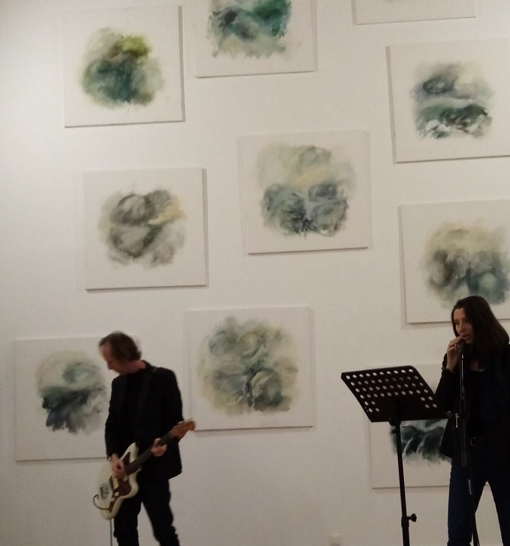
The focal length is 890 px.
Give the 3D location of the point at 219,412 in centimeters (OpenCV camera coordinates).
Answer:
(-26, 104, 660)

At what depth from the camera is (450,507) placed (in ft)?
13.5

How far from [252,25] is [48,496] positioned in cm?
395

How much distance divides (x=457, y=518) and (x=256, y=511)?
2.64 metres

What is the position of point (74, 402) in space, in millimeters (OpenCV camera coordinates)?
(-1352, 972, 6688)

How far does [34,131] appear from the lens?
279 inches

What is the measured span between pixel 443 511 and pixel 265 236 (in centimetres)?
242

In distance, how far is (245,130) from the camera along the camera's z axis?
274 inches

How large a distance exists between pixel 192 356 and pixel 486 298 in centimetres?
224

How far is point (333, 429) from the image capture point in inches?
258

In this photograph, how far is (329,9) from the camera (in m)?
7.05

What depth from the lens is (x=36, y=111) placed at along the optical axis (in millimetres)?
7116

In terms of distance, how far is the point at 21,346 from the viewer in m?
6.77

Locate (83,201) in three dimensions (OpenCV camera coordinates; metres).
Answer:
(-1.33, -0.55, 6.93)

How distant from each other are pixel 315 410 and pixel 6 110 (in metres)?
3.39

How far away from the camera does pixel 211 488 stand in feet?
21.4

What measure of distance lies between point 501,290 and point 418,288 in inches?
24.3

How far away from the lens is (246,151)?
6.89 m
